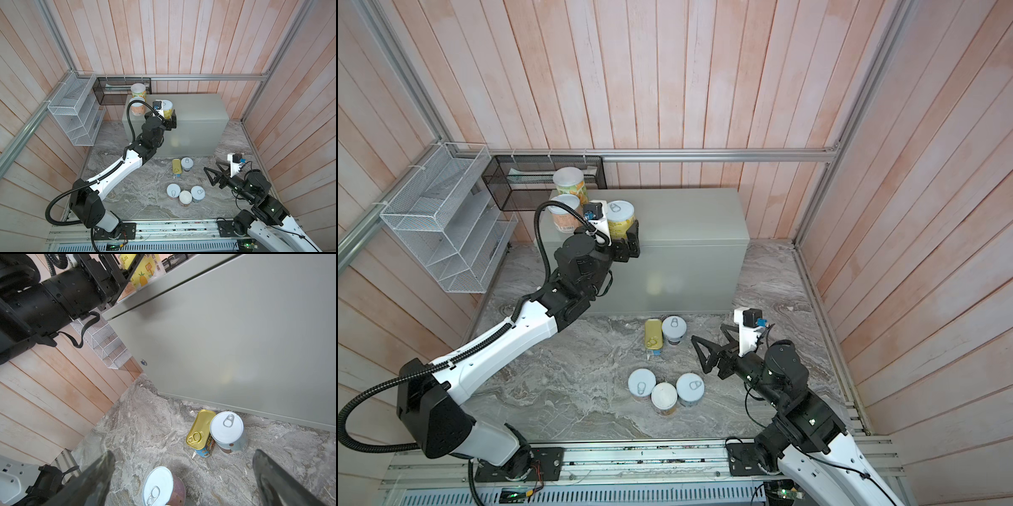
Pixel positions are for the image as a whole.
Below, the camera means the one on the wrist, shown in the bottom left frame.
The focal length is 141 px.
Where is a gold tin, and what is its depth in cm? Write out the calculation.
Pixel: (200, 430)
Endpoints: (195, 452), (212, 411)
Size in the image = √((212 − 195)² + (452 − 411)²) = 44 px
True size ≈ 10.5 cm
Distance = focal length × true size / size in the image = 141 × 10.5 / 44 = 33.6 cm
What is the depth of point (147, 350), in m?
0.43
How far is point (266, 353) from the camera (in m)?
0.24
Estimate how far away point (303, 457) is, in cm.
27.1
